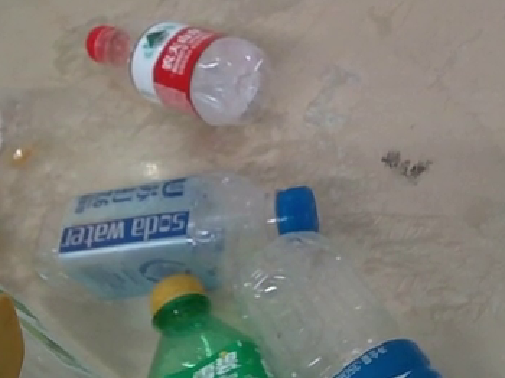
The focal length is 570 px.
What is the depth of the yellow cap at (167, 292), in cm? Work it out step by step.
Actual size ≈ 2.7 cm
Edges: (150, 300), (198, 280)
Size in the image = √((198 − 150)² + (300 − 280)²) = 52 px
Depth = focal length × actual size / size in the image = 570 × 2.7 / 52 = 29.6 cm
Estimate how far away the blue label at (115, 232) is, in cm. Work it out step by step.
Actual size ≈ 7.4 cm
Edges: (61, 241), (188, 221)
Size in the image = √((188 − 61)² + (241 − 221)²) = 129 px
Depth = focal length × actual size / size in the image = 570 × 7.4 / 129 = 32.7 cm
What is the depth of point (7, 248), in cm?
40.0
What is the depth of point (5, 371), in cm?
9.1
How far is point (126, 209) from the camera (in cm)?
32.0
